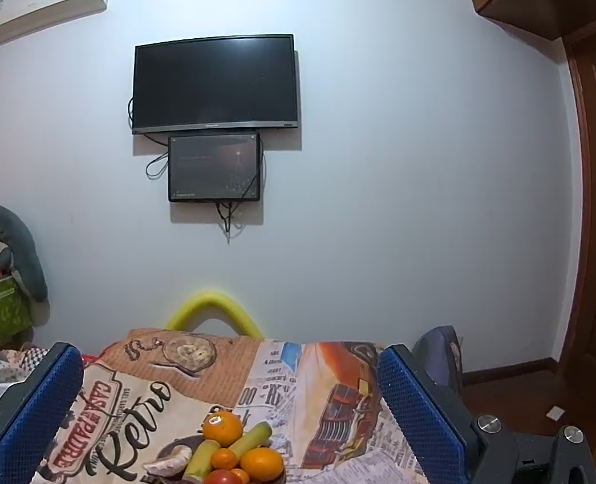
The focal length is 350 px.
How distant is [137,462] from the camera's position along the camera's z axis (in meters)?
0.426

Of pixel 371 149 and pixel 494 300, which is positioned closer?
pixel 371 149

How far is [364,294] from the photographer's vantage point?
160.9 cm

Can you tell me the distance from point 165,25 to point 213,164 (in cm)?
77.0

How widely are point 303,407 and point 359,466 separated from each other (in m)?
0.187

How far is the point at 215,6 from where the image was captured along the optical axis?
54.88 inches

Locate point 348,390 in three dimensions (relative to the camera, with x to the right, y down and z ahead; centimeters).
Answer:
(11.4, 30.5, 68.9)

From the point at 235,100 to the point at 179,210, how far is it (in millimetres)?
545

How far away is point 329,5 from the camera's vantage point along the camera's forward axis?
1437mm

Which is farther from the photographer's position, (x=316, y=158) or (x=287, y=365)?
(x=316, y=158)

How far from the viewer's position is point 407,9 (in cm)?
146.5

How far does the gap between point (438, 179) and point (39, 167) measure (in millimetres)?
1971

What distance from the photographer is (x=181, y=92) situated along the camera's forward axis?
136.7cm

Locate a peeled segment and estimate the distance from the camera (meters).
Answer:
[173,460], 0.405 meters

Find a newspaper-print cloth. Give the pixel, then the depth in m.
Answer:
[136,443], 0.479 m

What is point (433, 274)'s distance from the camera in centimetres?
162.8

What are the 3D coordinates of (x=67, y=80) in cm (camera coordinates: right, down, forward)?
(-111.8, -84.4, 137.0)

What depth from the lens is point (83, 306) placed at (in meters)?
1.504
